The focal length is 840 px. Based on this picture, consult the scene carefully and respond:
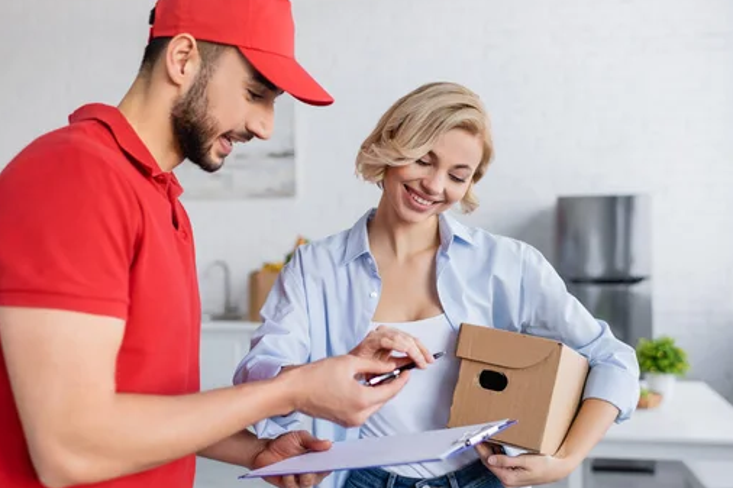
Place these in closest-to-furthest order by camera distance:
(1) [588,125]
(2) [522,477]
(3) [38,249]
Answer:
(3) [38,249] < (2) [522,477] < (1) [588,125]

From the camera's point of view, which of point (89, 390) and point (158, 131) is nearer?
point (89, 390)

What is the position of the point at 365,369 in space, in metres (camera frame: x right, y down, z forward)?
(0.00, 0.18, 1.18)

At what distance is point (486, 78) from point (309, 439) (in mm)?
4090

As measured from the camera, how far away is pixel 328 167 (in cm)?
538

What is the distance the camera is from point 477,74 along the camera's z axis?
5158mm

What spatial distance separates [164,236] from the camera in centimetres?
105

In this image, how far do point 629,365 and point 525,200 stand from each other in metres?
3.63

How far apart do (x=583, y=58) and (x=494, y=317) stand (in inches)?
148

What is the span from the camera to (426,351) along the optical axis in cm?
132

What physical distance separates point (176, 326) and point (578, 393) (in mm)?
822

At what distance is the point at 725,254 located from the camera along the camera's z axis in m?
4.97

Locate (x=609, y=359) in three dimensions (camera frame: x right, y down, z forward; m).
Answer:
(0.45, 0.22, 1.58)

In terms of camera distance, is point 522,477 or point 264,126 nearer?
point 264,126

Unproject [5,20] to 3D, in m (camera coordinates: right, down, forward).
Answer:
(-2.50, -1.54, 5.76)

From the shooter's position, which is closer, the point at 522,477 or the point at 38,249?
the point at 38,249

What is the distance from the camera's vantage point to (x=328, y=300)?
5.48 ft

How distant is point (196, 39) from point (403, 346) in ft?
1.82

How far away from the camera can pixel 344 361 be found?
114 centimetres

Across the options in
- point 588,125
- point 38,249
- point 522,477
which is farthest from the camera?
point 588,125

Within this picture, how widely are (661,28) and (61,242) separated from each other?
15.7 feet

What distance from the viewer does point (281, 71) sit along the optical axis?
1.12 metres

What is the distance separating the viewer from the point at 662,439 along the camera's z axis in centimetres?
263
